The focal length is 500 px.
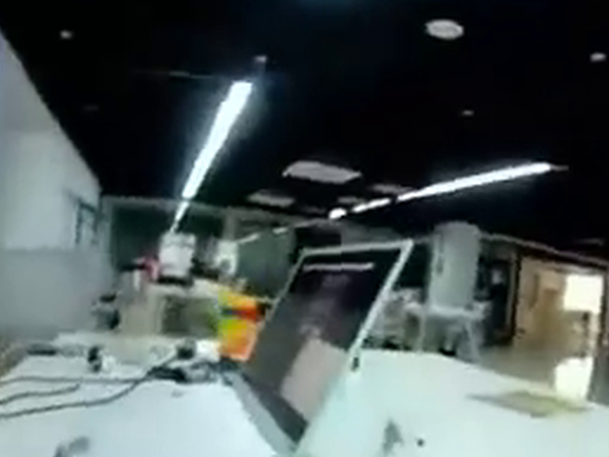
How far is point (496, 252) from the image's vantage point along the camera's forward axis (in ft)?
15.84

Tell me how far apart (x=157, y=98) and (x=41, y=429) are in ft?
14.06

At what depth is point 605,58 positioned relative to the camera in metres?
2.70

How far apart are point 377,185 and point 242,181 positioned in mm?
1519

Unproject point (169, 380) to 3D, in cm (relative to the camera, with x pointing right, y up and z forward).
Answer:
(-22.8, -24.3, 78.3)

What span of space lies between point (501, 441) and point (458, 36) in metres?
2.95

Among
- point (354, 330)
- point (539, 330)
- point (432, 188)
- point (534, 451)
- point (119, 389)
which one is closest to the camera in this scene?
point (354, 330)

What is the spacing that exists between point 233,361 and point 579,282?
449.0 centimetres

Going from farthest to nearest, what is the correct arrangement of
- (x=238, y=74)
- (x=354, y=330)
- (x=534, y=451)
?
(x=238, y=74)
(x=534, y=451)
(x=354, y=330)

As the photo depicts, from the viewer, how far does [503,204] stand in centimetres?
486.1

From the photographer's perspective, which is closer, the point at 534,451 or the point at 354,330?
the point at 354,330

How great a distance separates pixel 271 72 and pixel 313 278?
345.7 cm

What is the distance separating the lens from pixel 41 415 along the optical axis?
539 millimetres

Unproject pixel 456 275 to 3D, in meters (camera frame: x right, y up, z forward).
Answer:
(1.521, -0.452, 4.873)

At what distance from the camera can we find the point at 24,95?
359.9cm

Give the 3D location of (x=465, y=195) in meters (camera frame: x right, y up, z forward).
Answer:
(1.649, 0.382, 5.022)

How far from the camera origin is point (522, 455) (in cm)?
56.3

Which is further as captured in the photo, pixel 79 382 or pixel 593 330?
pixel 593 330

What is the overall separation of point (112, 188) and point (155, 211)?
71.5cm

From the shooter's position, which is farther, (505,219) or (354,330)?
(505,219)

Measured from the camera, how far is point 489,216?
16.167ft

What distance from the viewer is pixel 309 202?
18.393ft

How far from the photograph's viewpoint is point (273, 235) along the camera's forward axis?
18.105ft
